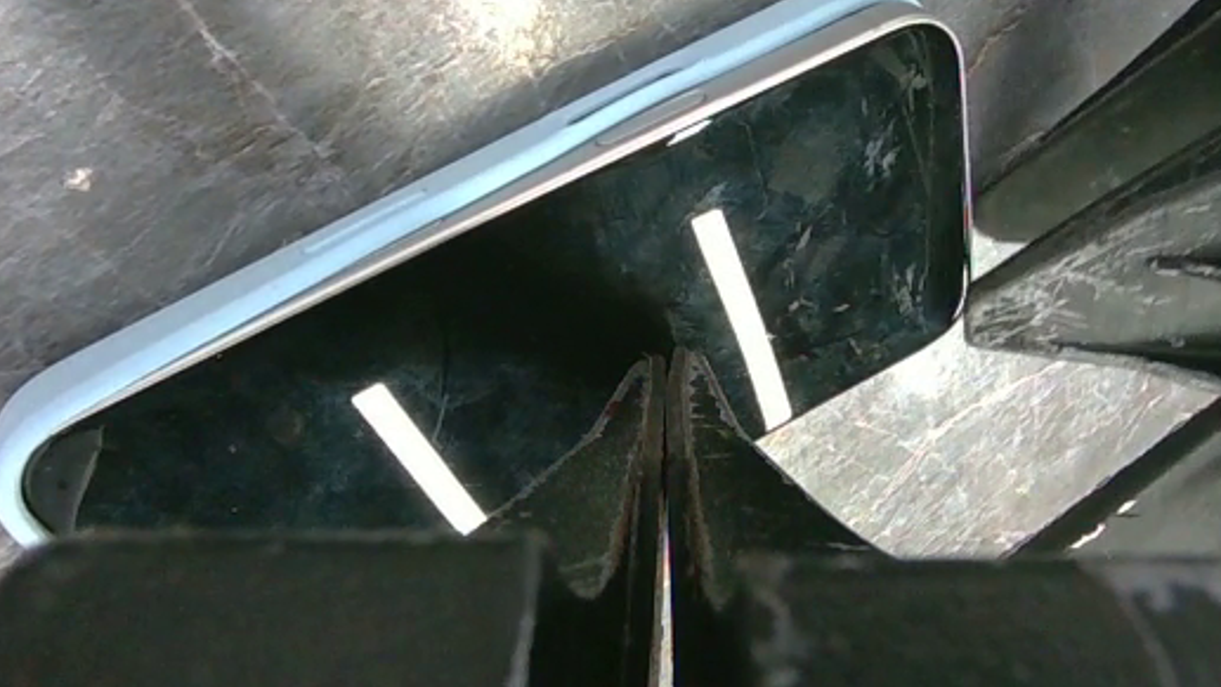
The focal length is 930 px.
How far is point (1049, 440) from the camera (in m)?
0.258
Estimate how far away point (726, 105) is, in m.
0.132
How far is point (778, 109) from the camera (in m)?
0.136
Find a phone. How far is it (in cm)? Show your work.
Location: (747, 204)
Edges: (153, 526), (962, 121)
Apparent span = √((962 − 153)² + (526 − 121)²) = 905 px
Actual span ≈ 13.5 cm
Depth = focal length × actual span / apparent span = 930 × 13.5 / 905 = 13.9 cm
